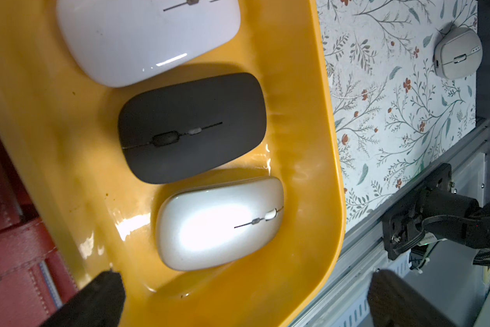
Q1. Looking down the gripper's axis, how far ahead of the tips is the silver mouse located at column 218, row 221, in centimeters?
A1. Approximately 7.4 centimeters

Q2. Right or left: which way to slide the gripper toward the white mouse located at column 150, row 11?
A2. Left

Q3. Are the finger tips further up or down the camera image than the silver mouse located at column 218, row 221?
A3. Down

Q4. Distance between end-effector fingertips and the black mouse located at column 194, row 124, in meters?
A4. Approximately 0.093 meters

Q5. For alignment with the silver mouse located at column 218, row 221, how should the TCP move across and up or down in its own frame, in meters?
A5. 0.017 meters to the left, then 0.045 meters down

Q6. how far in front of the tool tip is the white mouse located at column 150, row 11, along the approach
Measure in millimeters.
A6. Approximately 94 millimeters

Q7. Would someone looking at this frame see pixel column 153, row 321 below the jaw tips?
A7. Yes

